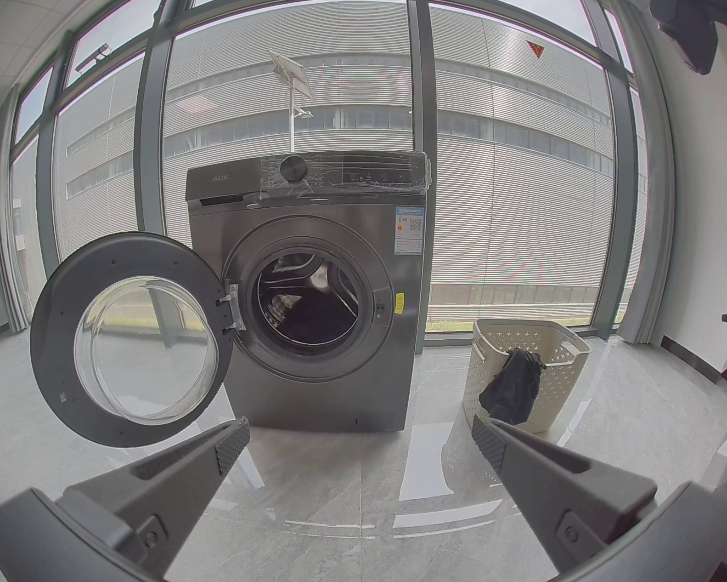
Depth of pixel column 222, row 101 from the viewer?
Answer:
Approximately 96.0cm.
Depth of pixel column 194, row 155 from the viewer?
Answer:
Approximately 103.4cm.
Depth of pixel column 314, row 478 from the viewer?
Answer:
Approximately 56.9cm.
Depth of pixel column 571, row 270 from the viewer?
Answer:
Approximately 127.7cm.
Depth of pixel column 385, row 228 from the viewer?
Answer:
Approximately 54.1cm.
